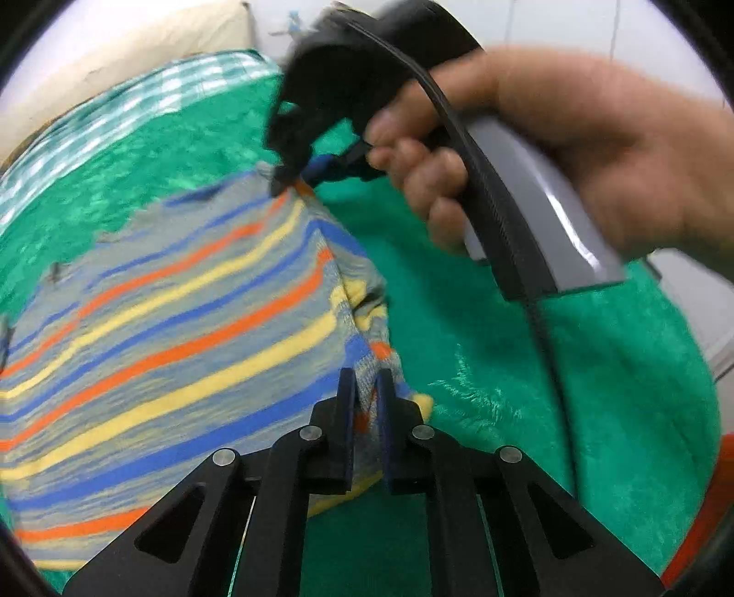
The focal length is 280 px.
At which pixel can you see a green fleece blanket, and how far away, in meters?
(528, 391), 0.146 meters

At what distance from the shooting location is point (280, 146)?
0.457 ft

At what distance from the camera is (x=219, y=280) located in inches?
7.27

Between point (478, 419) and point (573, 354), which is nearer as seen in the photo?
point (478, 419)

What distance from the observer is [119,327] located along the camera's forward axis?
0.15 metres

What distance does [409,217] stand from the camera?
22.4cm

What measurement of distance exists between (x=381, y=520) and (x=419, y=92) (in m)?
0.18

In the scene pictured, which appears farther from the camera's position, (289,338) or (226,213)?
(226,213)

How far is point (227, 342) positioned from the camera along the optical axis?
0.520ft

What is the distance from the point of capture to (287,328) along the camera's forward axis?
0.17 metres

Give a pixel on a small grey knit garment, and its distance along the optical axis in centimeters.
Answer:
[184, 322], 16.3 centimeters

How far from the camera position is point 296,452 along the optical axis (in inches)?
2.76

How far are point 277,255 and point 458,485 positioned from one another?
0.591ft

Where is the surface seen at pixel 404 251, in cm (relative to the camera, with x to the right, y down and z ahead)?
(3.1, -3.8, 20.4)

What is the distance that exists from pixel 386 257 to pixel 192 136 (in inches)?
17.96

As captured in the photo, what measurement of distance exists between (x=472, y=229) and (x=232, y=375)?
143mm

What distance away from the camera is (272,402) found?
0.14m

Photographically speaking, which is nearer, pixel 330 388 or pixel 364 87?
pixel 364 87

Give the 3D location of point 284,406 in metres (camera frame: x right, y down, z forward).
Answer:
(-0.042, 0.055, 0.141)
